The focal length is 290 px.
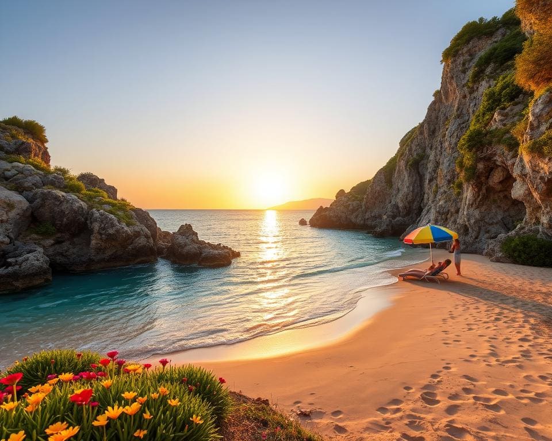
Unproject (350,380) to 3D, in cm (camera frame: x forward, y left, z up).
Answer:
(575, -150, -323)

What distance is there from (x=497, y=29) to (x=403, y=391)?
1647 inches

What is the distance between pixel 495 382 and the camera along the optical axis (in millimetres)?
5207

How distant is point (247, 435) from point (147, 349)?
670cm

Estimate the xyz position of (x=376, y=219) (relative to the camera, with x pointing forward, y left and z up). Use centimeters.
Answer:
(6475, -2292, 33)

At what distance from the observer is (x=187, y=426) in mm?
2502

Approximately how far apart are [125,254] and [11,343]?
16.2 metres

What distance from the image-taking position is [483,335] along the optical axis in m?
7.58

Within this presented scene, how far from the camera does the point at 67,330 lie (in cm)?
1092

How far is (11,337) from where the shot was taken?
33.9 ft

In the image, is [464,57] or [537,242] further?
[464,57]

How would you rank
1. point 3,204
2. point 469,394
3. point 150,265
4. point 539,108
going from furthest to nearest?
point 150,265 → point 3,204 → point 539,108 → point 469,394

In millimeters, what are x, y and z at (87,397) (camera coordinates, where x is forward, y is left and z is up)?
(2230, 1478, -1383)

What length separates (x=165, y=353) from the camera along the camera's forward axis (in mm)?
8797

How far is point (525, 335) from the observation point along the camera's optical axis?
7.48 metres

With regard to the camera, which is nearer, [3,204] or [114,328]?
[114,328]

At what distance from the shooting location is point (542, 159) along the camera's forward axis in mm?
15742

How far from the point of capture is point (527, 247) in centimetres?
1720

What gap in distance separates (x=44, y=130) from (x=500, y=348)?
4562cm

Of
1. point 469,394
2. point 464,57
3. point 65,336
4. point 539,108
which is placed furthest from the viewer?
point 464,57

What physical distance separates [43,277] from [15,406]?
20.9 meters

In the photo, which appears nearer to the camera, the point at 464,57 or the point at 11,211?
the point at 11,211

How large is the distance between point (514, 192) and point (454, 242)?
7568 millimetres
